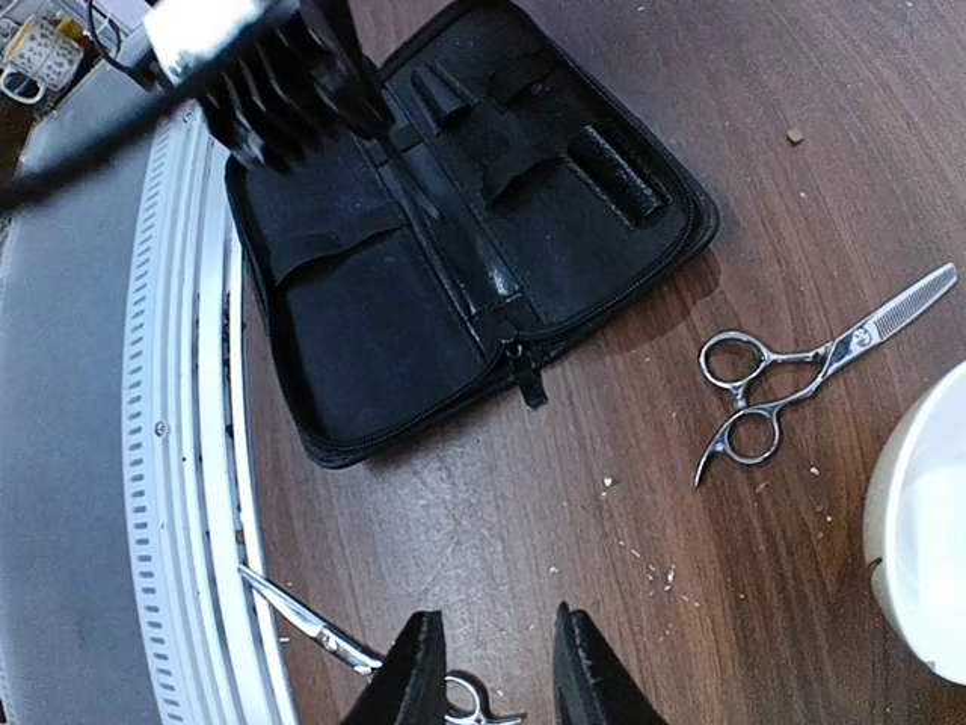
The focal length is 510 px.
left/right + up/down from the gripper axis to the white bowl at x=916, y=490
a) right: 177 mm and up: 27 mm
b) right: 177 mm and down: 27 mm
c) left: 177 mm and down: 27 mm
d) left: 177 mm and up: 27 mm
b) right: 177 mm and down: 27 mm
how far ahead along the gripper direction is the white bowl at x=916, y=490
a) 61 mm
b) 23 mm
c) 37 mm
a) 61 mm
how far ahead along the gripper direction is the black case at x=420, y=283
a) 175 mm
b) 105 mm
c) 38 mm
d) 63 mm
a) 175 mm
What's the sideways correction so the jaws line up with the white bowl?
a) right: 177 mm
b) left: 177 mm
a) right: 177 mm
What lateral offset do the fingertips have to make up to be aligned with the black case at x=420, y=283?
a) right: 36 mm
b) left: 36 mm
b) left: 36 mm
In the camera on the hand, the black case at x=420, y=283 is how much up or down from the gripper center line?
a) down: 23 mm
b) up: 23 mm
b) up: 23 mm
